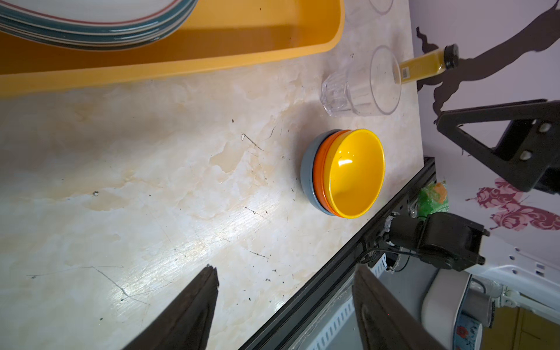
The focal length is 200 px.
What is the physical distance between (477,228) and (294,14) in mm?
423

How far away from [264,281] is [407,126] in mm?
485

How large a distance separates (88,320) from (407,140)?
2.047 ft

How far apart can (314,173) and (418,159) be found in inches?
17.81

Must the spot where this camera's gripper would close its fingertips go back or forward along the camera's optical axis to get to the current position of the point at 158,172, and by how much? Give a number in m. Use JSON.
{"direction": "forward", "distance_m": 0.096}

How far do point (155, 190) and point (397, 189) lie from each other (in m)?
0.506

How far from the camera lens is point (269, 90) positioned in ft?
0.850

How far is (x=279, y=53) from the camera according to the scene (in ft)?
0.588

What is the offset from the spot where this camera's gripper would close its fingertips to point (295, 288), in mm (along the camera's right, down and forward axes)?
(21, 124, 207)

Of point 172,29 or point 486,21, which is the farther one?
point 486,21

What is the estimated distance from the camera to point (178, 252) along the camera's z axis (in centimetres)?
20.4

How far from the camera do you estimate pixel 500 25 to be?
1.412 ft

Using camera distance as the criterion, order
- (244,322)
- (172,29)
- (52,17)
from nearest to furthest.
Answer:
1. (52,17)
2. (172,29)
3. (244,322)

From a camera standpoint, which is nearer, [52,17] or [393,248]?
[52,17]

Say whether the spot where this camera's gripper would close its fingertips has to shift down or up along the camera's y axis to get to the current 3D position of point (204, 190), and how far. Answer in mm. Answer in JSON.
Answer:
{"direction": "up", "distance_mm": 27}

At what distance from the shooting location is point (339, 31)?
22.7 centimetres

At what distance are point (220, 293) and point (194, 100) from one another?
0.209m

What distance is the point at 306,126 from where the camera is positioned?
30.1 centimetres

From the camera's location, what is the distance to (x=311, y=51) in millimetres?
204

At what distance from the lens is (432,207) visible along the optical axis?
510mm

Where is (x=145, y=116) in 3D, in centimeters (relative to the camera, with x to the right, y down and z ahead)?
(-12.8, -4.4, 18.3)

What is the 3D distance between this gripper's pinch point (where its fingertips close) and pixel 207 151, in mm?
162

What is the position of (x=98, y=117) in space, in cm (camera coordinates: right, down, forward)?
(-15.5, -3.9, 16.4)

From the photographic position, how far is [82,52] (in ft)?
0.506

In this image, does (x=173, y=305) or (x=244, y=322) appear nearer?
(x=173, y=305)

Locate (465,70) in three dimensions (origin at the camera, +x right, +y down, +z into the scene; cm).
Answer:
(46.6, -23.0, 49.9)

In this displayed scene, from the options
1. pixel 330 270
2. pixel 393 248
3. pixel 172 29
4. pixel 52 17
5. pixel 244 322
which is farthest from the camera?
pixel 393 248
